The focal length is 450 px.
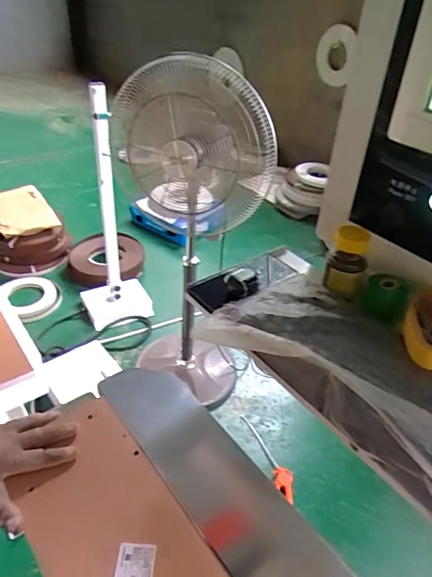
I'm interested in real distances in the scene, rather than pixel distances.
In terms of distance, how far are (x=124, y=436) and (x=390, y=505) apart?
3.973 feet

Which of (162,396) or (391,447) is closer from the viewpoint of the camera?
(391,447)

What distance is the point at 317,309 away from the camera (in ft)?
1.950

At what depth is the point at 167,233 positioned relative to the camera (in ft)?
7.815

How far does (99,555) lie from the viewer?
49.2cm

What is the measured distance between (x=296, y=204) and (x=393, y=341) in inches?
92.92

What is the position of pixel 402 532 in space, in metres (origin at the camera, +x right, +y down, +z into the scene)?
(0.576, 0.754, 1.401)

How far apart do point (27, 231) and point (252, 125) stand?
1.414 m

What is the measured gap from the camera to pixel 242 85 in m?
1.059

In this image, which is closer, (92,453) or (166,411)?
(92,453)

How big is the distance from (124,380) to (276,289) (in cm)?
26.8

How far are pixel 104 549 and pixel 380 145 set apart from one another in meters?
0.607

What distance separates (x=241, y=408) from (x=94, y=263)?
104.4 cm

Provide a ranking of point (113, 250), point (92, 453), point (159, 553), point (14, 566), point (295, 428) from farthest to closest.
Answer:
point (113, 250), point (295, 428), point (14, 566), point (92, 453), point (159, 553)

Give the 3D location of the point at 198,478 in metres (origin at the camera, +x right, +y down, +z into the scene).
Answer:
(-0.028, 0.302, 0.718)

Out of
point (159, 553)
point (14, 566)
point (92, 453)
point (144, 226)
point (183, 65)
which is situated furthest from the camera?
point (144, 226)

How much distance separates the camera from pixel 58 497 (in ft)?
1.796

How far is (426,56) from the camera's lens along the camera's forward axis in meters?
0.516

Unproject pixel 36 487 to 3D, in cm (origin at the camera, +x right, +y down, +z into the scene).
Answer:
(-21.9, 24.2, 55.2)

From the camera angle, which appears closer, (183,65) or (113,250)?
(183,65)

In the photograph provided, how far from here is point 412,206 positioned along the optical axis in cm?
59.2

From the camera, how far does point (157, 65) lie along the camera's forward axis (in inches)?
45.50

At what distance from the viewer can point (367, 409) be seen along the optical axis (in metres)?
0.447
